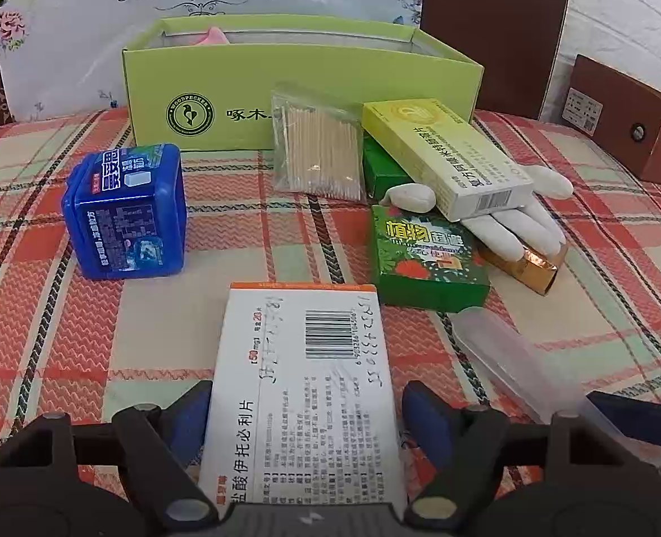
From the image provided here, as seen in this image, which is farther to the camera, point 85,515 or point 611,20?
point 611,20

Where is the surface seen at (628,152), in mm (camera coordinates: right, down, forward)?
(379, -151, 418)

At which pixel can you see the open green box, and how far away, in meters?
[259, 68], 0.270 meters

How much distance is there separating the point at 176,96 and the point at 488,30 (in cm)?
37.9

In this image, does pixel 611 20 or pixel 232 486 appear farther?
pixel 611 20

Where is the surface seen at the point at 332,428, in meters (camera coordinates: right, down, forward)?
(0.001, 0.051, 0.126)

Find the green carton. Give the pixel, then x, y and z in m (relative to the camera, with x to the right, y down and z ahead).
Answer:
[425,258], at (0.049, -0.005, 0.211)

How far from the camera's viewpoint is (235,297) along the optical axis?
6.57 inches

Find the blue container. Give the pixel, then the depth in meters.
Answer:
(128, 213), 0.176 meters

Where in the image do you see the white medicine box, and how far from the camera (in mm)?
(308,384), 138 mm

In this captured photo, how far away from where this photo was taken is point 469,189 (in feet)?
0.72

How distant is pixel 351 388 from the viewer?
13.7 centimetres

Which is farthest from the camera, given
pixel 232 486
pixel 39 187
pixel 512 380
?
pixel 39 187

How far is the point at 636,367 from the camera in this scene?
0.20m

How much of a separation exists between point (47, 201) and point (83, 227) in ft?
0.37

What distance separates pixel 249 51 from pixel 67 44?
252 mm

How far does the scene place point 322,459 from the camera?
0.392 ft

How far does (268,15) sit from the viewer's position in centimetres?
37.1

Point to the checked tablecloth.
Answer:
[7, 311]

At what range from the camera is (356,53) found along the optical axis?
0.27m

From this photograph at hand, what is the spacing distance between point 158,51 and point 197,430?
0.819 ft

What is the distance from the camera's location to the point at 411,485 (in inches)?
5.17
